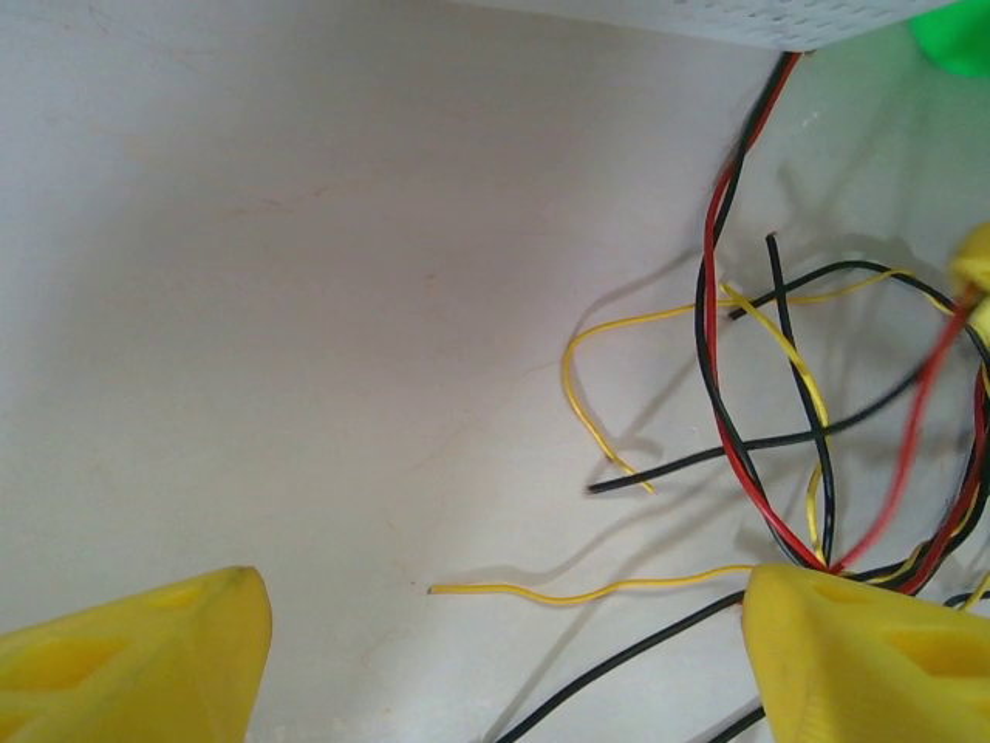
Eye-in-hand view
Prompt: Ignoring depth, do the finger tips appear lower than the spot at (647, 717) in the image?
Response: no

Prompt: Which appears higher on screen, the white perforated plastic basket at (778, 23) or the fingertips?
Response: the white perforated plastic basket at (778, 23)

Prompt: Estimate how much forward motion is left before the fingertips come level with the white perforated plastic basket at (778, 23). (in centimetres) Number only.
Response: 18.0

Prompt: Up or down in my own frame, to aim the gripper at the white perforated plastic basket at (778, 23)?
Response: up

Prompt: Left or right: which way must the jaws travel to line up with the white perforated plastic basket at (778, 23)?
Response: right

